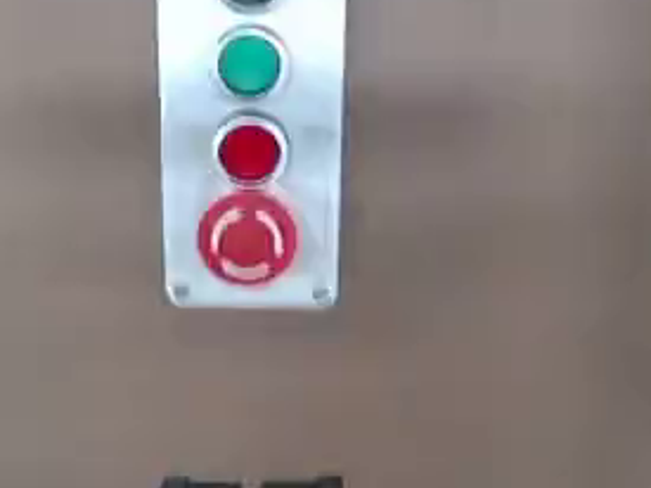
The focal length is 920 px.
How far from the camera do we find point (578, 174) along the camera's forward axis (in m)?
0.44

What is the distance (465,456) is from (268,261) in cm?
19.2

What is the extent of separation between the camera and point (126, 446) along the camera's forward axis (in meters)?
0.48

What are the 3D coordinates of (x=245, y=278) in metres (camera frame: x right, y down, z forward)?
(-0.031, 0.013, 0.356)

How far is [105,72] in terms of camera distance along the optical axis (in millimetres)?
418

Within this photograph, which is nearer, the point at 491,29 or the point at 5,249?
the point at 491,29

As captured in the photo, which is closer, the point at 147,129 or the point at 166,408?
the point at 147,129

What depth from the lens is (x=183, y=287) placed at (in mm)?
379

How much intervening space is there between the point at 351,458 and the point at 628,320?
15.8 cm

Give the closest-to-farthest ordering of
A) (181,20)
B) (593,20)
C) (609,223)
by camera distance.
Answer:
1. (181,20)
2. (593,20)
3. (609,223)

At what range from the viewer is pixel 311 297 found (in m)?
0.38

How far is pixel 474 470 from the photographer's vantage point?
19.12 inches

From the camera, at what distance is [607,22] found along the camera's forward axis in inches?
16.30

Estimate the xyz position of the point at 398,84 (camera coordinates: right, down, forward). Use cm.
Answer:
(3.4, -7.3, 42.1)

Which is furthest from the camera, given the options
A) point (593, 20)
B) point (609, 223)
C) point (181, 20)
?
point (609, 223)

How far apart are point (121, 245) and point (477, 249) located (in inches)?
6.79

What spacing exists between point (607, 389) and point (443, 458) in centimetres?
9.1

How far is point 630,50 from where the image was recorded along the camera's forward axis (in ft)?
1.37

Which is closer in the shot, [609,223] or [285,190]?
[285,190]

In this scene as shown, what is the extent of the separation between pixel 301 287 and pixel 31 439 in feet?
0.64

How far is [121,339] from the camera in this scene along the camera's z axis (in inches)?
18.10

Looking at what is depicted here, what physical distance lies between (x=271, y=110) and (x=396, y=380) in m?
0.18

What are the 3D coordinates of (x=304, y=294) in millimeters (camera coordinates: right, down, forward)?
(-9, 21, 378)
